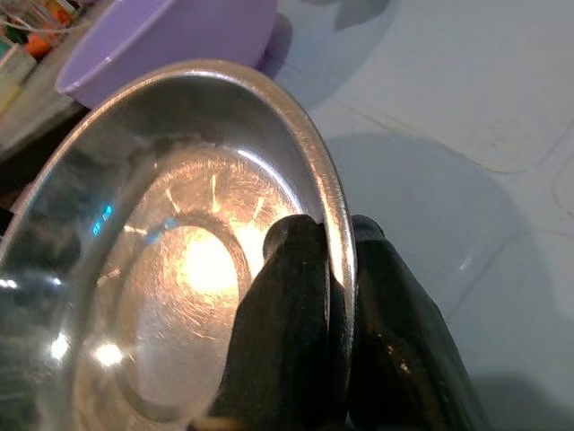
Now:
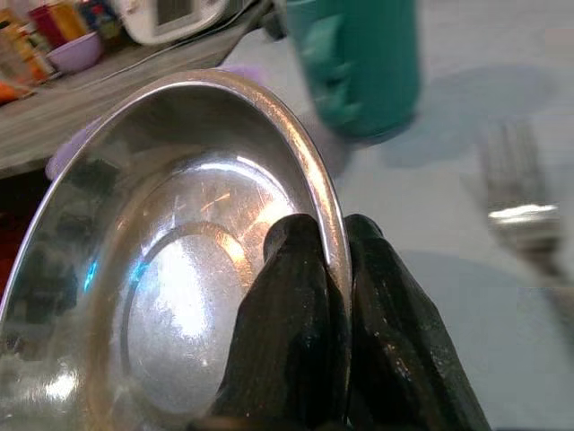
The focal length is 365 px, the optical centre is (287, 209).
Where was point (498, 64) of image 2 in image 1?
out of view
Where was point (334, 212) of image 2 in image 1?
moved
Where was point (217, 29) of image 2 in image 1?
out of view
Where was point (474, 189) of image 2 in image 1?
out of view
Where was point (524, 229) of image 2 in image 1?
out of view
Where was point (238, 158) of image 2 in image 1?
moved
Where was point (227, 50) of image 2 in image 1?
out of view
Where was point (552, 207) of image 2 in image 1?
out of view
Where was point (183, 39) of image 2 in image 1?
out of view
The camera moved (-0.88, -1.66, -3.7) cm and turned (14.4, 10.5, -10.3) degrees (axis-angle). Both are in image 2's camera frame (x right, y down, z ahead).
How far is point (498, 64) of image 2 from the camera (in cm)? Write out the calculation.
Same point in image 1: out of view, so can't triangulate
Depth ≈ 26.9 cm
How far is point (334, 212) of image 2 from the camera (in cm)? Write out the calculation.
Same point in image 1: it moved, so can't triangulate
Depth ≈ 7.5 cm
